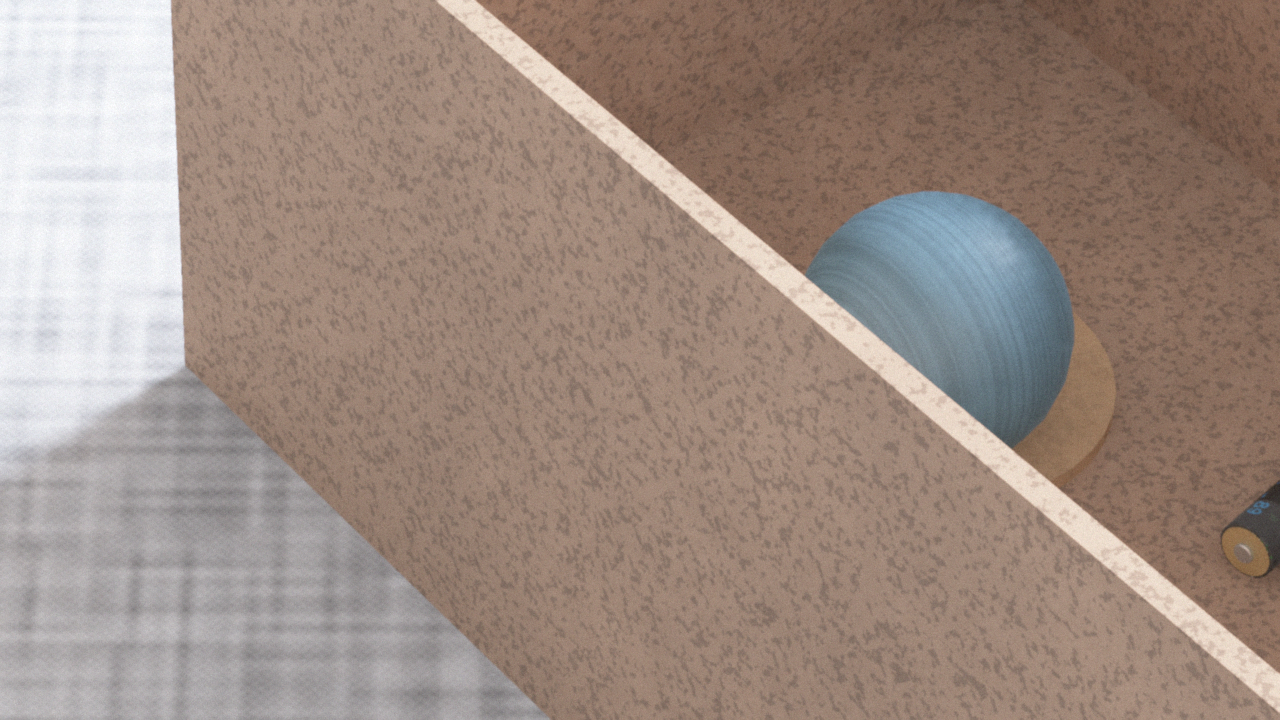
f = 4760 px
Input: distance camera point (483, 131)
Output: Its depth is about 96.1 cm.
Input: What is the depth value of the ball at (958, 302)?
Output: Roughly 105.3 cm.
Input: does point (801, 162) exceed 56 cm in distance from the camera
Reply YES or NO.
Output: YES
